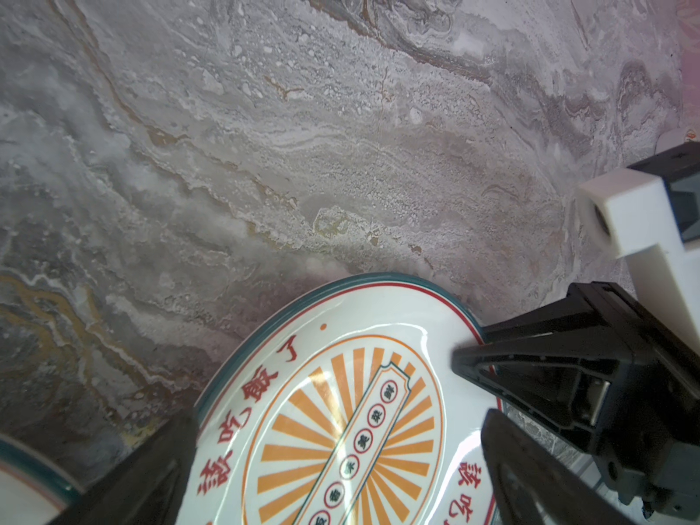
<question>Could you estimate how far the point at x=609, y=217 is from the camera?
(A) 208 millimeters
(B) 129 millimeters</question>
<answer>B</answer>
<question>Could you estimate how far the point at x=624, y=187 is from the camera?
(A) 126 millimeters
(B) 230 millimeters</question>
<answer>A</answer>
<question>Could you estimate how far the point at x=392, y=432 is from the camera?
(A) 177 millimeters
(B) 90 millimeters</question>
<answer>A</answer>
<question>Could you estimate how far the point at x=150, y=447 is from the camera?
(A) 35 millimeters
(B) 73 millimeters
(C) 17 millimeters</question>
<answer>B</answer>
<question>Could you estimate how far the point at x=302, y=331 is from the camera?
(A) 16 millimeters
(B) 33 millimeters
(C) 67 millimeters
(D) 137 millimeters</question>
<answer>D</answer>
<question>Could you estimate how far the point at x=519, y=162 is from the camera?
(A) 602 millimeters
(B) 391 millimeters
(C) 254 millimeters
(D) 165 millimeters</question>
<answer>C</answer>
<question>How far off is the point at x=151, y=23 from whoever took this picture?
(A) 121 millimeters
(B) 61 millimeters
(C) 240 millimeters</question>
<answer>A</answer>
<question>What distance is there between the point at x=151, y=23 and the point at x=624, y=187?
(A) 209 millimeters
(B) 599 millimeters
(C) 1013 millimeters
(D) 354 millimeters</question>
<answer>A</answer>
